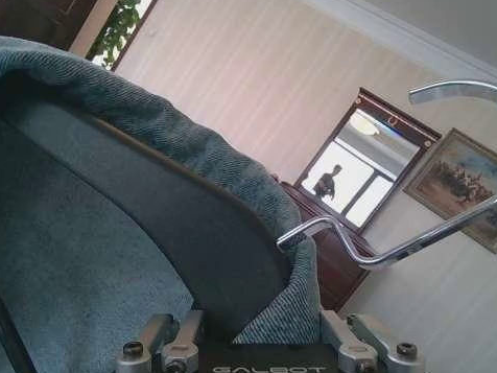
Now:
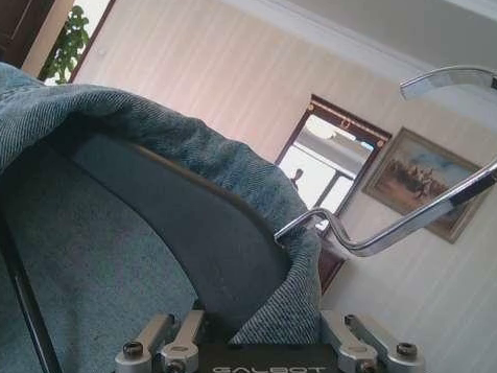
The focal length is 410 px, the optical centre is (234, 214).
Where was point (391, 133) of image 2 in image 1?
[440, 133]
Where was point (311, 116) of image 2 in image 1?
[357, 110]
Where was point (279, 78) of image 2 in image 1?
[327, 70]
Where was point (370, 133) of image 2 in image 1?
[418, 132]
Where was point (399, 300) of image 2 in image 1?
[432, 306]
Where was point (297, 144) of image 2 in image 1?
[338, 140]
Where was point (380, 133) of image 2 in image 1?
[429, 132]
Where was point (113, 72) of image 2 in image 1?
[161, 53]
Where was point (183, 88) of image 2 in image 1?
[229, 73]
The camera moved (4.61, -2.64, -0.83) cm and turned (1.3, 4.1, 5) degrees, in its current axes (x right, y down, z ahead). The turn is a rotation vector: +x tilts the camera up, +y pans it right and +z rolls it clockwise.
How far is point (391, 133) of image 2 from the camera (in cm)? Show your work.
Match in image 1: (440, 133)
Lens distortion: small
Without the rotation = (440, 133) rotated by (-1.3, -4.1, -5) degrees = (397, 129)
Disparity in x = 397 − 391 = 6 px, too small to triangulate
Estimated depth ≈ 320.8 cm
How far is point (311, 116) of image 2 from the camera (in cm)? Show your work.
Match in image 1: (357, 110)
Lens distortion: small
Without the rotation = (357, 110) rotated by (-1.3, -4.1, -5) degrees = (316, 113)
Disparity in x = 316 − 311 = 5 px, too small to triangulate
Estimated depth ≈ 338.7 cm
